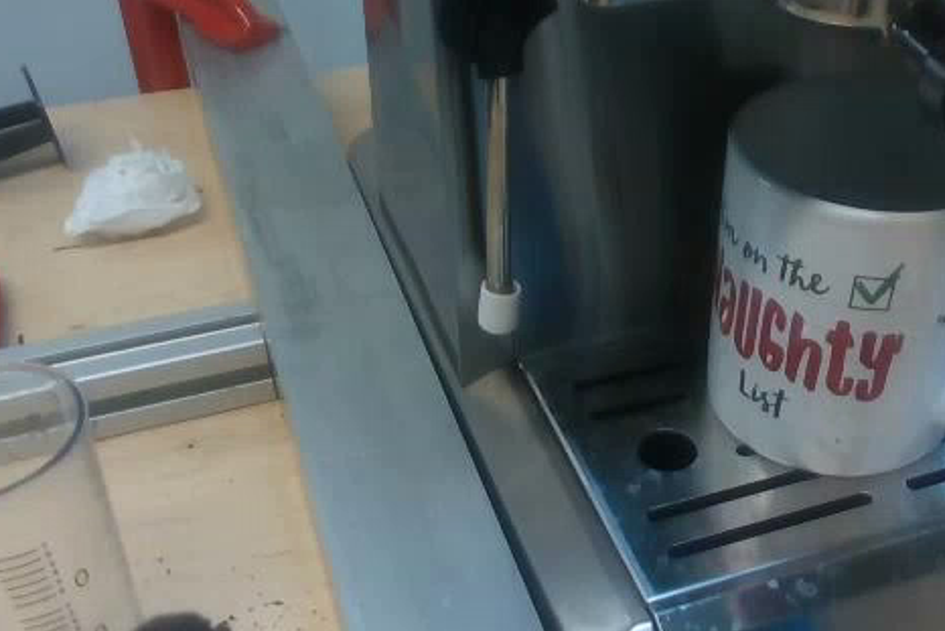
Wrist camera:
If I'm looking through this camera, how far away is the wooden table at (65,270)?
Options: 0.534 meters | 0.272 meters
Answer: 0.534 meters
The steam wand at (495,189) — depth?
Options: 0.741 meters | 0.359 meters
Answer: 0.359 meters
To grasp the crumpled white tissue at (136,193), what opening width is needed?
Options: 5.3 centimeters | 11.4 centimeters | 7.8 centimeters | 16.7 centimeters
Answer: 5.3 centimeters
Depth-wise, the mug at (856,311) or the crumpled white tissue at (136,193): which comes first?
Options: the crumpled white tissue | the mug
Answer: the mug
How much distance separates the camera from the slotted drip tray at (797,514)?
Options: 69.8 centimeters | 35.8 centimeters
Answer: 35.8 centimeters
